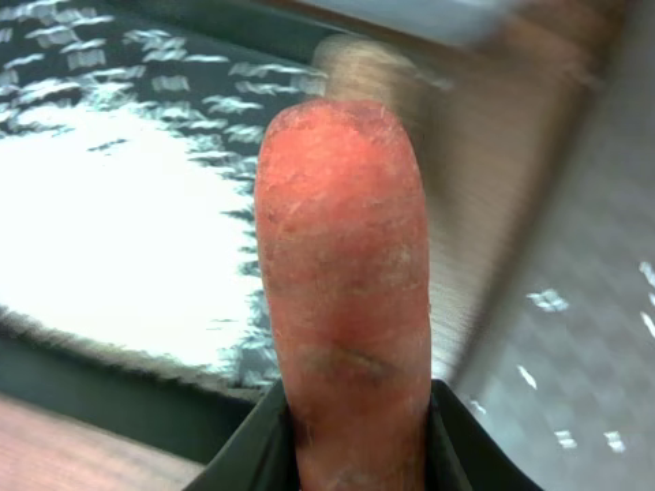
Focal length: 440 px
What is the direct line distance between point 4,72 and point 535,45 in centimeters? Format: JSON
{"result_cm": 24.2}
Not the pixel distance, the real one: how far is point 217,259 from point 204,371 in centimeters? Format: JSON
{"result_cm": 5.9}
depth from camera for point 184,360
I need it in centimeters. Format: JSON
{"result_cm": 22.9}
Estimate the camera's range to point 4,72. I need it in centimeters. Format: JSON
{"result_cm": 22.0}
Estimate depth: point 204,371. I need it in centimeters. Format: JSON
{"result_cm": 22.8}
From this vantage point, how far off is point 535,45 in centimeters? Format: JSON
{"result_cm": 17.7}
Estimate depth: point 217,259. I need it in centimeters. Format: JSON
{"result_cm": 21.7}
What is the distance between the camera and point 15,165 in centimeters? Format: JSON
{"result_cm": 22.7}
